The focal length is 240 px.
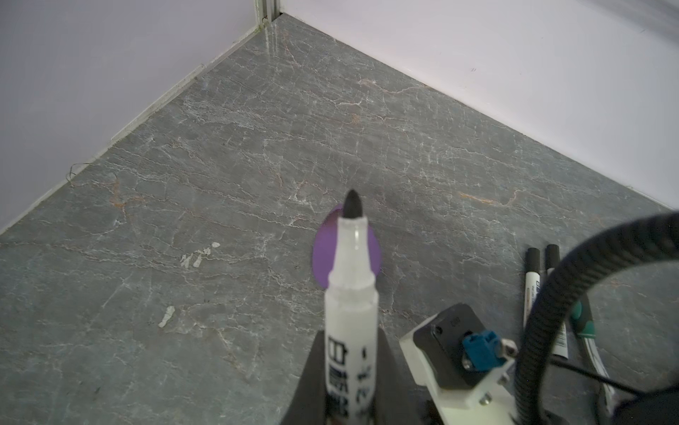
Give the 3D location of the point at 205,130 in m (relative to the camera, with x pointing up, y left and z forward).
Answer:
(0.094, 0.175, 0.304)

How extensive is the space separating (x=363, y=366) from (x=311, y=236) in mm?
213

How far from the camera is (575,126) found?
16.38 inches

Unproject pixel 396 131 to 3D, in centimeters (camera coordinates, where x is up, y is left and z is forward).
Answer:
(11.3, -8.4, 37.2)

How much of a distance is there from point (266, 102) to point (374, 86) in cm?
18.4

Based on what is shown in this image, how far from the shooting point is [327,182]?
30.5cm

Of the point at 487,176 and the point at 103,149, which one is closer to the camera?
the point at 103,149

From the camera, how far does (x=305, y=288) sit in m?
0.245

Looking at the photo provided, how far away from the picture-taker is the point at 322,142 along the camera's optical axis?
33.2cm

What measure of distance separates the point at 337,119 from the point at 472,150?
0.729 ft

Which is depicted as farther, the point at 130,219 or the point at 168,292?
the point at 130,219

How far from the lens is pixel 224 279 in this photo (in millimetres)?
234

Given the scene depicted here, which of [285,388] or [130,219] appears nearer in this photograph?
[285,388]

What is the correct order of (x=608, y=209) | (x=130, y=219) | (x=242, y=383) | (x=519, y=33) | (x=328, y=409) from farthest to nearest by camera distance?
(x=608, y=209) > (x=519, y=33) > (x=130, y=219) > (x=242, y=383) > (x=328, y=409)

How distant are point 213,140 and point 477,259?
0.359 metres

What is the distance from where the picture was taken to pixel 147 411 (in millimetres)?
183

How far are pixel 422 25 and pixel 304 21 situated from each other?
8.98 inches

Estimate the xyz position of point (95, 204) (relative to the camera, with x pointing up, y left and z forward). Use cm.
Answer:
(0.4, 24.9, 24.0)

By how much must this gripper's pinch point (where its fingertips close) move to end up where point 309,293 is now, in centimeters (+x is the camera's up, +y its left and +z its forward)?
(-2.9, 3.3, 14.8)

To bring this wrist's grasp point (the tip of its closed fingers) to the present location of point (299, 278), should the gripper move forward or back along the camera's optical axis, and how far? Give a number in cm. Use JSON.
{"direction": "forward", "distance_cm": 15.2}

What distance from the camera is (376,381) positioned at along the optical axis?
6.1 cm

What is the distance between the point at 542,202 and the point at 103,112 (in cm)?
60.3

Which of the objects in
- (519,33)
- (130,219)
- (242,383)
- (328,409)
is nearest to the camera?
(328,409)

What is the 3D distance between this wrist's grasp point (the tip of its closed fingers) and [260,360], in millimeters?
156

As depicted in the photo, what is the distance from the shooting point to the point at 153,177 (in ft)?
0.867

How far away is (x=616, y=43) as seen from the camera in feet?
1.089

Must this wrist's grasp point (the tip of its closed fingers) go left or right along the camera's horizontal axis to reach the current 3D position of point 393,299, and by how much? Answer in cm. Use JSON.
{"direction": "right", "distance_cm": 5.4}
